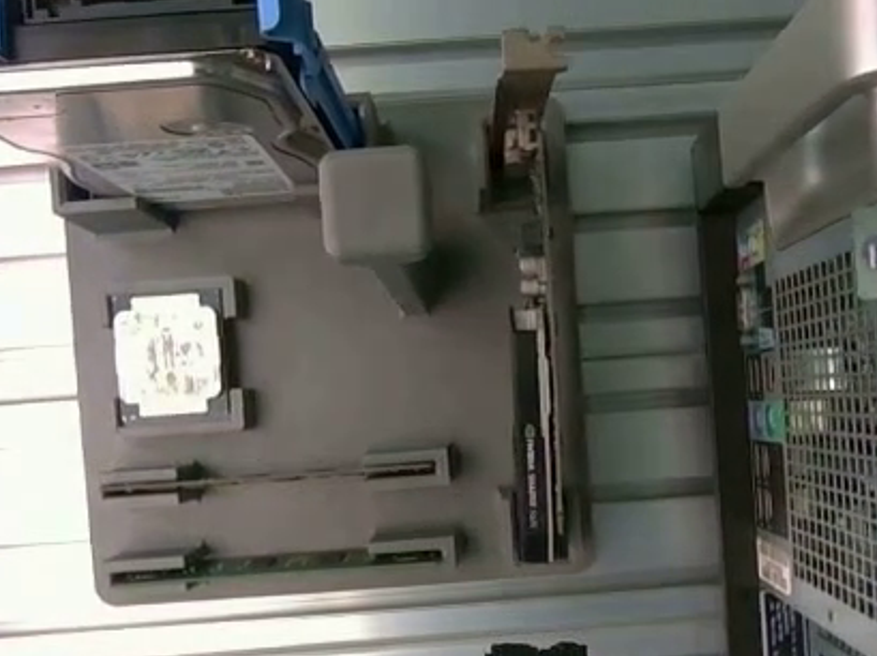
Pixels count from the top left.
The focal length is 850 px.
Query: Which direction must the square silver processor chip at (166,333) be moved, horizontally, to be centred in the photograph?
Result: right
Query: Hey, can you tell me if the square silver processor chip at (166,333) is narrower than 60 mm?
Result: Yep
